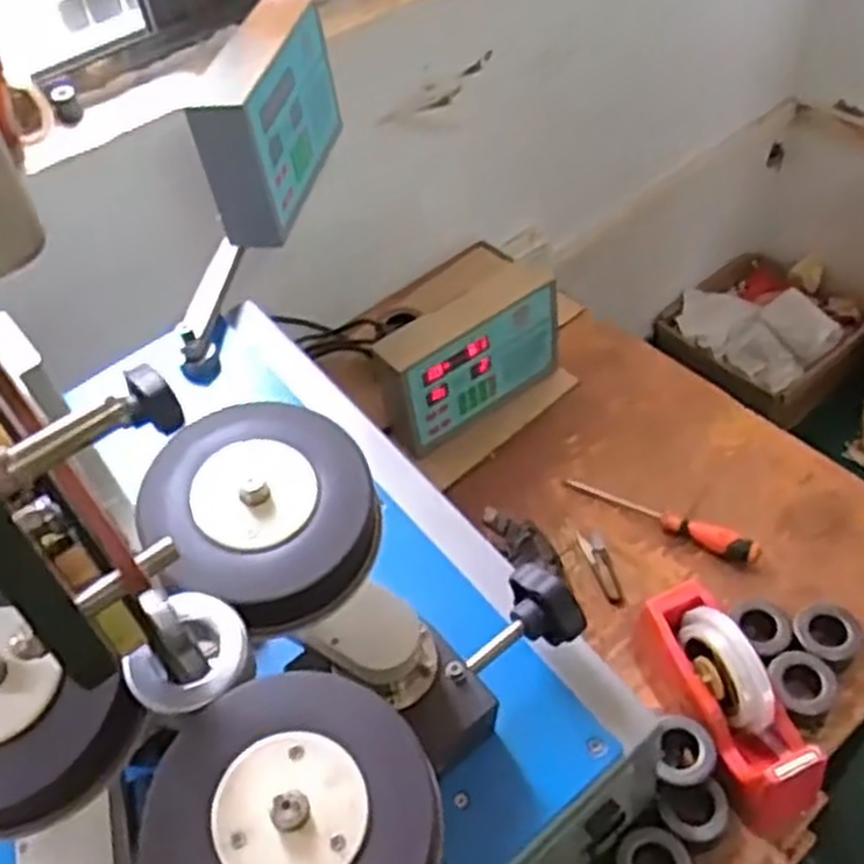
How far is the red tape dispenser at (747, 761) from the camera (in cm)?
80.0
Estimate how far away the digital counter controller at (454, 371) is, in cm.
108.1
